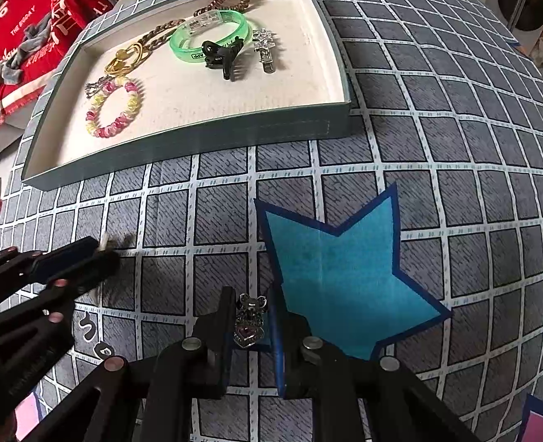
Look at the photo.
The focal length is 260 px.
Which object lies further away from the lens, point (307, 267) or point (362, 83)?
The more distant is point (362, 83).
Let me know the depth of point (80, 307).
6.1 inches from the camera.
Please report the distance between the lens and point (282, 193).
About 6.0 inches from the camera.
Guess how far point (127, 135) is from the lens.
7.1 inches.
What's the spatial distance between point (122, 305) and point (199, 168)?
4.4 inches or so.
